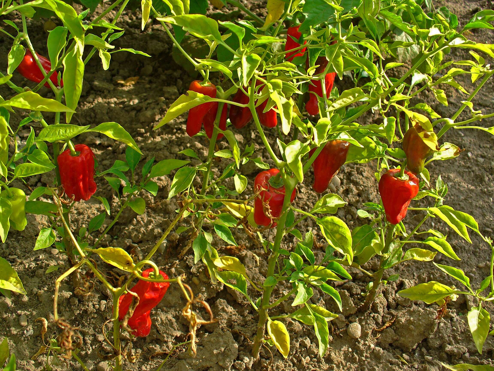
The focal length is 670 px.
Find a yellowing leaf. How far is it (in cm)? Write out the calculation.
Position in the image: (116, 258)
Edge pixels: (88, 249), (133, 265)
Apparent span = sqrt((133 - 88)**2 + (265 - 249)**2) = 48 px
Real span ~ 6.5 cm
Distance from the camera = focal length * real span / apparent span = 670 * 6.5 / 48 = 90.7 cm
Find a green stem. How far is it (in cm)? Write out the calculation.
Position in the image: (271, 269)
Edge pixels: (255, 358), (283, 171)
Apparent span = sqrt((283 - 255)**2 + (358 - 171)**2) = 189 px
Real span ~ 28.6 cm
Distance from the camera = focal length * real span / apparent span = 670 * 28.6 / 189 = 101.4 cm
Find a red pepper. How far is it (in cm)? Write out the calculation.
Position in the image: (144, 304)
Edge pixels: (132, 333), (159, 270)
Apparent span = sqrt((159 - 132)**2 + (333 - 270)**2) = 69 px
Real span ~ 10.3 cm
Distance from the camera = focal length * real span / apparent span = 670 * 10.3 / 69 = 100.0 cm
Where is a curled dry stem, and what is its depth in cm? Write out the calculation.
Position in the image: (193, 315)
Edge pixels: (181, 276), (195, 354)
Apparent span = sqrt((195 - 181)**2 + (354 - 276)**2) = 79 px
Real span ~ 9.6 cm
Distance from the camera = focal length * real span / apparent span = 670 * 9.6 / 79 = 81.4 cm
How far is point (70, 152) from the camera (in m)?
1.01
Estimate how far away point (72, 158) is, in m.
1.00
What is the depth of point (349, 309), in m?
1.20
